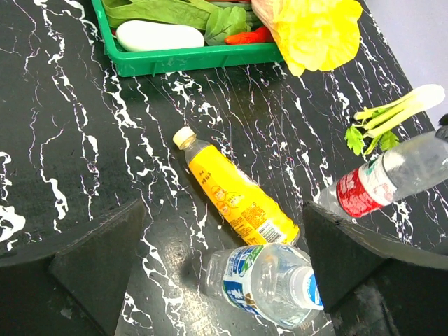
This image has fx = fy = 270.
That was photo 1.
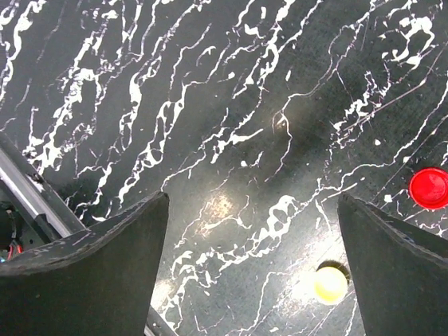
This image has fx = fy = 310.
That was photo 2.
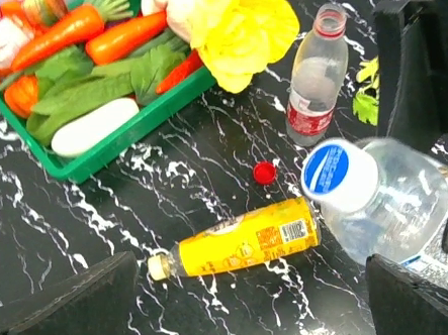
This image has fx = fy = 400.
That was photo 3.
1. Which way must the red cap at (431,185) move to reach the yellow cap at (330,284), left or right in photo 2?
left
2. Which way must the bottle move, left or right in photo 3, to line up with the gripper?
left
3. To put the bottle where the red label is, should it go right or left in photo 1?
right
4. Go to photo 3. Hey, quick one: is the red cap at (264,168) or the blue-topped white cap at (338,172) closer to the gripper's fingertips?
the blue-topped white cap
